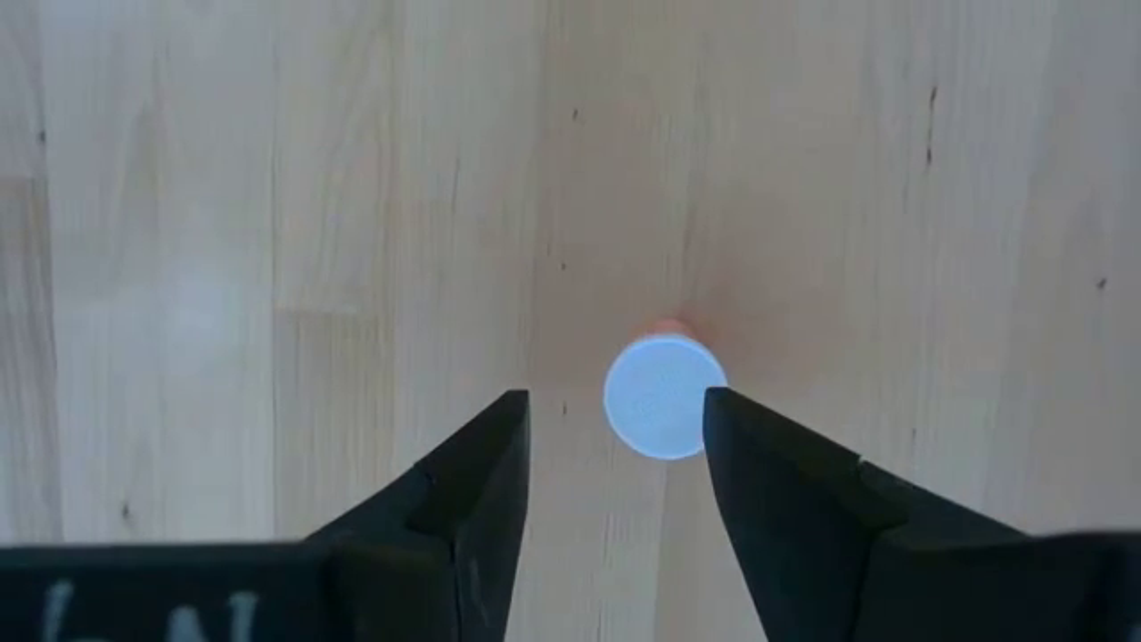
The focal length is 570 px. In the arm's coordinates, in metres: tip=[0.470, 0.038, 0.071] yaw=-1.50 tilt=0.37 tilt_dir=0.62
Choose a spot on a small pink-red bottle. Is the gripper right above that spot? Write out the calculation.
Small pink-red bottle: pixel (664, 395)
Spot straight below the gripper: (628, 403)
Gap right in the picture ≈ 0.007 m
Gap up in the picture ≈ 0.001 m
Picture right, in the arm's axes = (cos(yaw), sin(yaw)) = (cos(-1.50), sin(-1.50)) = (0.071, -0.997)
Picture up, in the arm's axes = (-sin(yaw), cos(yaw)) = (0.997, 0.071)
Move = gap right × picture right + gap up × picture up = 0.007 × (0.071, -0.997) + 0.001 × (0.997, 0.071) = (0.001, -0.007) m
Goal = tip + move = (0.470, 0.038) + (0.001, -0.007) = (0.471, 0.031) m
Distance to move = √(0.001² + (-0.007)²) = 0.007 m
Lined up (within 0.02 m)? 0.007 < 0.02, so yes
